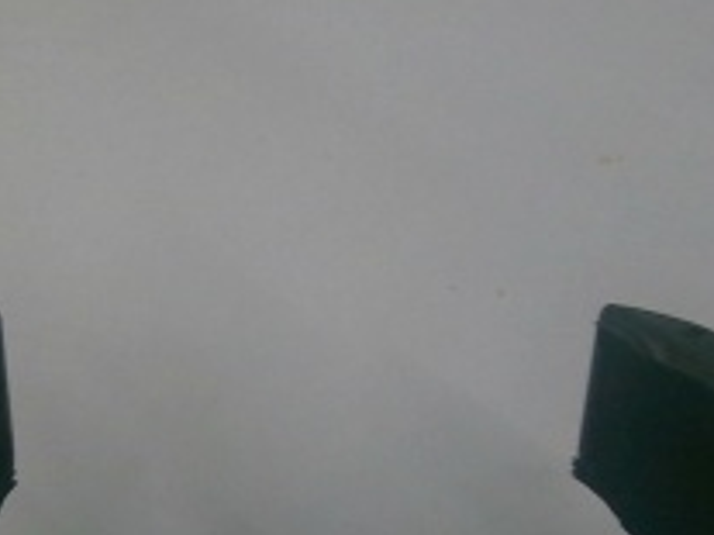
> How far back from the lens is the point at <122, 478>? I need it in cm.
Around 13.7 cm.
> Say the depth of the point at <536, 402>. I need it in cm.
Around 17.0 cm.
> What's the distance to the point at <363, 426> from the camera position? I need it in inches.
Around 6.2 in.
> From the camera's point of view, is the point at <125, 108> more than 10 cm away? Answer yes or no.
Yes.
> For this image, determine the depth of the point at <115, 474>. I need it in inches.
Around 5.4 in.
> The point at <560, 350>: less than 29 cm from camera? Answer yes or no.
Yes.
